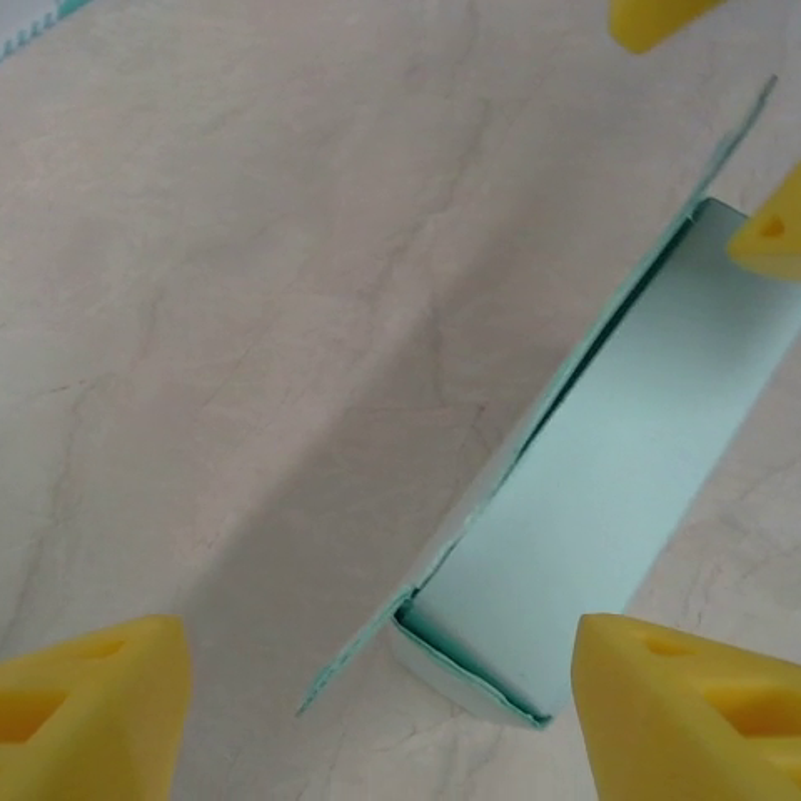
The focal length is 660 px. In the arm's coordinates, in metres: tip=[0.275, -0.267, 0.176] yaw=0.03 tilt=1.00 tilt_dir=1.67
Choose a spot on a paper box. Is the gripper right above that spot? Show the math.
Paper box: at (559, 526)
Going straight down, the gripper lands at: (426, 734)
Gap right in the image ≈ 0.036 m
Gap up in the image ≈ 0.035 m
Image right, in the arm's axes = (cos(yaw), sin(yaw)) = (cos(0.03), sin(0.03)) = (1.000, 0.030)
Image up, in the arm's axes = (-sin(yaw), cos(yaw)) = (-0.030, 1.000)
Move = gap right · image right + gap up · image up = 0.036 · (1.000, 0.030) + 0.035 · (-0.030, 1.000) = (0.035, 0.036) m
New position = tip + move = (0.275, -0.267) + (0.035, 0.036) = (0.310, -0.231) m
Distance to move = √(0.035² + 0.036²) = 0.050 m
Lined up (within 0.02 m)? 0.050 ≥ 0.02, so no
